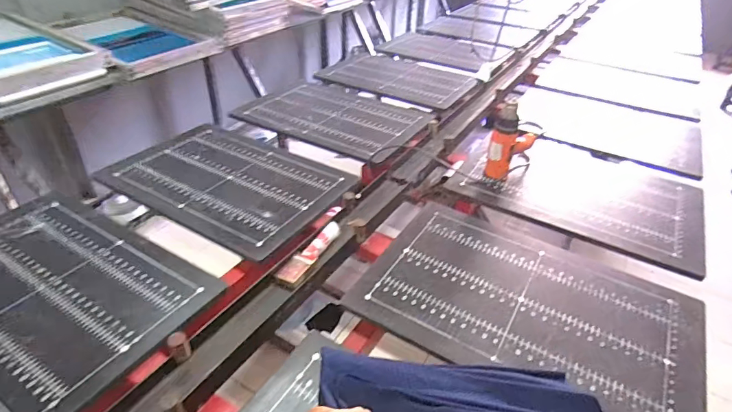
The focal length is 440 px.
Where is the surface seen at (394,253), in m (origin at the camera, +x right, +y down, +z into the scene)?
(0.062, 0.105, 0.960)

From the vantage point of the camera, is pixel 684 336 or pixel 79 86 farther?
pixel 79 86

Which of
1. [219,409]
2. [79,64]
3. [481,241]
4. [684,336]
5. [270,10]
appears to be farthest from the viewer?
[270,10]

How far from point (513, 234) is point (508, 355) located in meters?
0.376

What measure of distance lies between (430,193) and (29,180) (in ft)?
5.615

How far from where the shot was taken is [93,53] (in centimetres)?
167.7

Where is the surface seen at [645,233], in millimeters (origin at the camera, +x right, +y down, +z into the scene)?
(690, 69, 1080)

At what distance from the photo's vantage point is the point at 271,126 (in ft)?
4.924

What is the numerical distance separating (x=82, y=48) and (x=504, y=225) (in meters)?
1.714

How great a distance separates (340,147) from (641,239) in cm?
85.5

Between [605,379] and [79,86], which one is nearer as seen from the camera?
[605,379]

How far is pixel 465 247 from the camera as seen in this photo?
994 millimetres

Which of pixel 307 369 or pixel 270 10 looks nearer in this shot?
pixel 307 369

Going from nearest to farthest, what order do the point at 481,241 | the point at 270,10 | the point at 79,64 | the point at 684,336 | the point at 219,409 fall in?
the point at 219,409
the point at 684,336
the point at 481,241
the point at 79,64
the point at 270,10

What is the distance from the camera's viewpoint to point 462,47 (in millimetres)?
2465

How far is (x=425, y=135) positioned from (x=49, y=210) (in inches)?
40.92

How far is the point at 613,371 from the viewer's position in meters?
0.747

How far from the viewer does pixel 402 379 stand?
0.666 meters

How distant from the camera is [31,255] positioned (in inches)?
36.47

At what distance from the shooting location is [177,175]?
1.214 metres

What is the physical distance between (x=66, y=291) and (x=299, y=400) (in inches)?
20.88

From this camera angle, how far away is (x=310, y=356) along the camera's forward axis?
73.7 centimetres

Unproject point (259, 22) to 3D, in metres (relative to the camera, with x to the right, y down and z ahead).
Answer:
(-0.572, -0.983, 2.345)
